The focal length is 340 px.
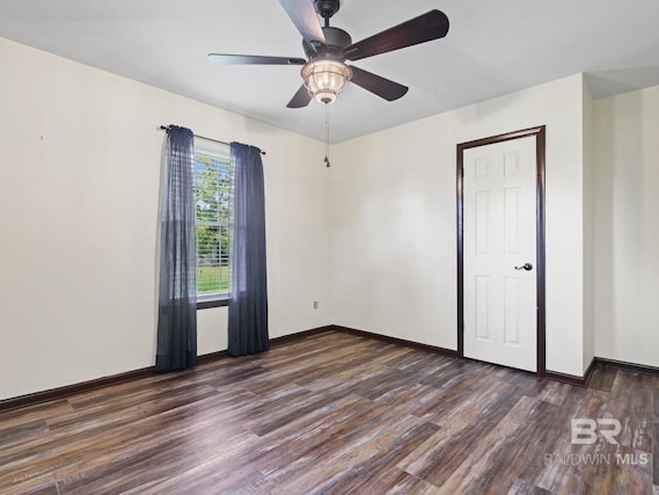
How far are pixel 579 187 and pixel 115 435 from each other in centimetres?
416

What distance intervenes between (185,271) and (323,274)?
217 cm

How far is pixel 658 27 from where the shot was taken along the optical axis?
2466 mm

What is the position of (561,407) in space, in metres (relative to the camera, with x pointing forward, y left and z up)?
(2.68, -1.77, -1.22)

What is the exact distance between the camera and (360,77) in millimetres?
2305

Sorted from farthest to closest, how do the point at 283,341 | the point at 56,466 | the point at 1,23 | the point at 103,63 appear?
the point at 283,341
the point at 103,63
the point at 1,23
the point at 56,466

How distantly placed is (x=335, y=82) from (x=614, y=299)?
3550mm

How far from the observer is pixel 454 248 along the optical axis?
392cm

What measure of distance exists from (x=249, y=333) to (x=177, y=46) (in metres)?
2.87

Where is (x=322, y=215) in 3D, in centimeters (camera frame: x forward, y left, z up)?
(507, 11, 48)

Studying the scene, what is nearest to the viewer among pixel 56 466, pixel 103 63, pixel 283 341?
pixel 56 466

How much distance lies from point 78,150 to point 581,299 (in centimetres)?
461

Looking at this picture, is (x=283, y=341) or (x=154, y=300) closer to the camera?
(x=154, y=300)

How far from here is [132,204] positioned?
315 centimetres

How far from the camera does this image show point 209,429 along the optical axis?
2291 millimetres

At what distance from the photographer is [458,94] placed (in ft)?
11.6

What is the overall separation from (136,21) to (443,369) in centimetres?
392

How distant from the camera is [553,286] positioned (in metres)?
3.28

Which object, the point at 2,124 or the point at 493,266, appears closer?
the point at 2,124

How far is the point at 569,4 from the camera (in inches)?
87.3

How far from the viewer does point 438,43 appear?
2615mm

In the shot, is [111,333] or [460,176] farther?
[460,176]

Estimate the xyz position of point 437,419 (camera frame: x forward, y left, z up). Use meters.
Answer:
(2.48, -0.77, -1.23)
